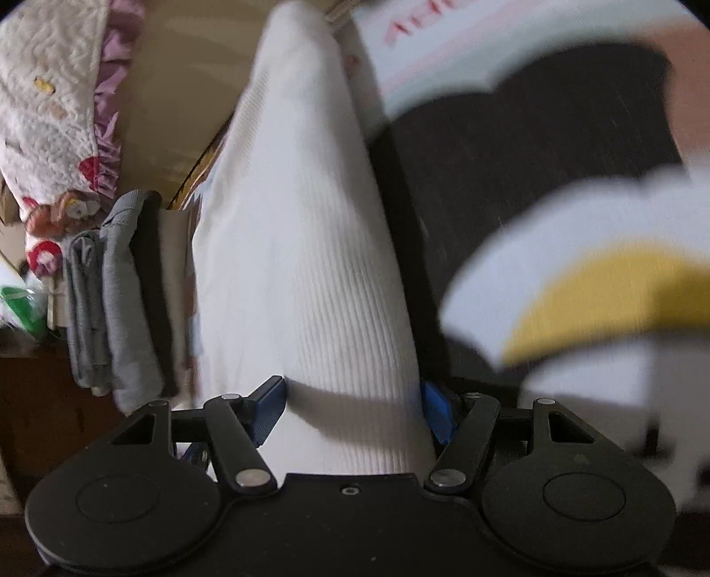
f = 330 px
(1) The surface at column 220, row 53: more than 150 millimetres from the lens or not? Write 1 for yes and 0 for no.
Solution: 1
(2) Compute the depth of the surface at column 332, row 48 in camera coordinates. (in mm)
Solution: Roughly 178 millimetres
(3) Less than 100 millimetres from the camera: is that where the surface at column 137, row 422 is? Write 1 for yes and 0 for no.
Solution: 1
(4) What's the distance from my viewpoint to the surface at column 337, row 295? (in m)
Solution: Roughly 0.134 metres
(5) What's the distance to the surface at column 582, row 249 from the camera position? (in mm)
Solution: Roughly 104 millimetres
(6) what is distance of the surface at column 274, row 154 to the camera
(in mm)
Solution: Roughly 177 millimetres
